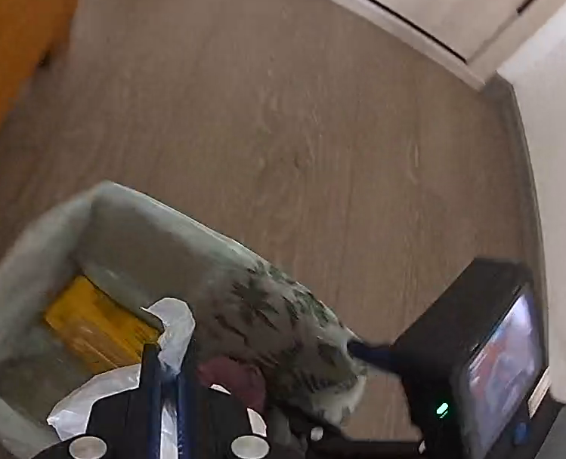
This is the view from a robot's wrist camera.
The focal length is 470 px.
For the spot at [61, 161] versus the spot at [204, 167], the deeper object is the spot at [204, 167].
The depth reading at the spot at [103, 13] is 65.2 centimeters.
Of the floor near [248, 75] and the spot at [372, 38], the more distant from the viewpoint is the spot at [372, 38].
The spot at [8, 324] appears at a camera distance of 28.4 centimeters.
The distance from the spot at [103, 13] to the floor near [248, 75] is 25.6 centimeters.
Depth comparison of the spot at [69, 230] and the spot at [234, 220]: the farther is the spot at [234, 220].
